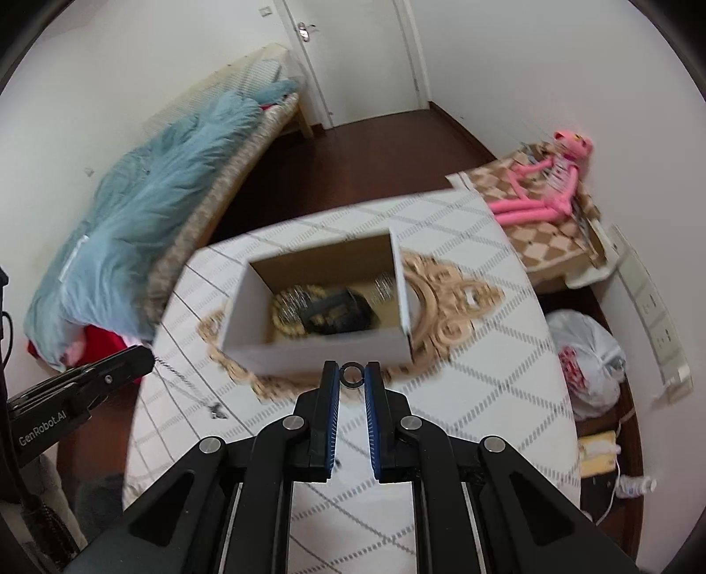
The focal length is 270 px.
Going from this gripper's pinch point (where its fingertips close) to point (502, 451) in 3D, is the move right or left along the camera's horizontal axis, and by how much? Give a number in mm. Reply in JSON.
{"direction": "right", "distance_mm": 43}

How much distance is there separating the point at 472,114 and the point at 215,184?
133.5 centimetres

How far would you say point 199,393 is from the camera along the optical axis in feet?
0.983

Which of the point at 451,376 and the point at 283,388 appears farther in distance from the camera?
the point at 283,388

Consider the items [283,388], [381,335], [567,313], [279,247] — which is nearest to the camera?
[381,335]

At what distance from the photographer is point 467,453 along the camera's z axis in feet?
0.224

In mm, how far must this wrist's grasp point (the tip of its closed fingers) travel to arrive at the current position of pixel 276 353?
124

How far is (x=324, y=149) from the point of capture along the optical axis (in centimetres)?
173.7

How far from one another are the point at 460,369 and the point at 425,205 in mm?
259

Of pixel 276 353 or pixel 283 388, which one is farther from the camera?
pixel 283 388

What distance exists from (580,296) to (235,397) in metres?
0.876

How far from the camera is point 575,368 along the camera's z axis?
399 millimetres

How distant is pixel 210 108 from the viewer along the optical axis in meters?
1.292

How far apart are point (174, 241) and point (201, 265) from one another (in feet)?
0.709

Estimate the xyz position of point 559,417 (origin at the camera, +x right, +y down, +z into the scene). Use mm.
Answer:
(192, 108, 178)

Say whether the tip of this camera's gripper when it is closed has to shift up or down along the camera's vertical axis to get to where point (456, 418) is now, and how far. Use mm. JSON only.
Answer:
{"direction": "down", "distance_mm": 69}

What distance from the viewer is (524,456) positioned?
6.76 inches

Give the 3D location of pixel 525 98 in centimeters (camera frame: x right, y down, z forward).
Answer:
(59.9, -69.1, 59.0)

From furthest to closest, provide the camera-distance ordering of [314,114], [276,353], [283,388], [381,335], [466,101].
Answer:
[314,114] → [466,101] → [283,388] → [276,353] → [381,335]

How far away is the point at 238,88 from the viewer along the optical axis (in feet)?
5.025

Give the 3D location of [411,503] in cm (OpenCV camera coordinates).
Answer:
(5.1, 17.2, 17.9)

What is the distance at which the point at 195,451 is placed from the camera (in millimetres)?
61

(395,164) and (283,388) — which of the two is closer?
(283,388)

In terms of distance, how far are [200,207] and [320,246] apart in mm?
598

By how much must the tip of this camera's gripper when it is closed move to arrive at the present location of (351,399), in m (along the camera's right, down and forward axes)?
(-0.001, 0.060, 0.123)

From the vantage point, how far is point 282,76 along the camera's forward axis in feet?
4.887

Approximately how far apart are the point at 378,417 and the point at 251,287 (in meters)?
0.262
